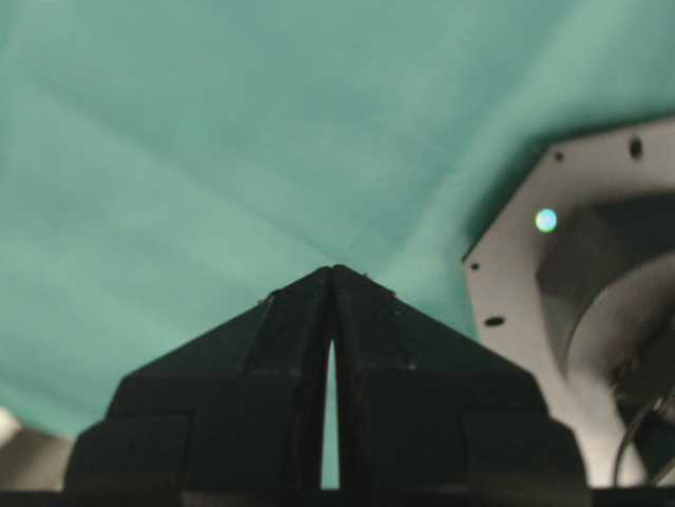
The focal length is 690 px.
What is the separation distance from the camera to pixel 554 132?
365 millimetres

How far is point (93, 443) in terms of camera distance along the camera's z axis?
0.260ft

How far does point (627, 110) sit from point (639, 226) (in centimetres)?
6.0

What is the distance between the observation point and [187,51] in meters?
0.375

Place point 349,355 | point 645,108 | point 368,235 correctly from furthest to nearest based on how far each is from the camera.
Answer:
point 368,235 → point 645,108 → point 349,355

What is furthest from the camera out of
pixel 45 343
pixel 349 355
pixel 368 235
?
pixel 45 343

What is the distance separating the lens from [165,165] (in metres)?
0.405

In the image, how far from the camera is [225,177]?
0.403m

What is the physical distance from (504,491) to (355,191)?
325mm

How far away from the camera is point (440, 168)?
38.3cm

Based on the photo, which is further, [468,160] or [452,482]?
[468,160]

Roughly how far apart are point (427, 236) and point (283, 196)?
88 millimetres

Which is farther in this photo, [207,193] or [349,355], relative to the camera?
[207,193]

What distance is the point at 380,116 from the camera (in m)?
0.375

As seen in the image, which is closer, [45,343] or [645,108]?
[645,108]

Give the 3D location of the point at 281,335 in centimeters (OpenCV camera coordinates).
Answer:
(-0.8, 1.1, 10.8)

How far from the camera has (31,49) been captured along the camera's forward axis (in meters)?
0.386

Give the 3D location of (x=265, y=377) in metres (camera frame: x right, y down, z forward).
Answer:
(-0.009, 0.015, 0.091)

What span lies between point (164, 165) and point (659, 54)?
0.900 feet

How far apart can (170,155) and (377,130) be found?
12.2cm

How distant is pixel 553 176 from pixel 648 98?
60 mm

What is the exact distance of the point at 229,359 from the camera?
97 mm

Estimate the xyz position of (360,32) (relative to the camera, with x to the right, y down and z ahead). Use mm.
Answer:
(14, -121, 357)
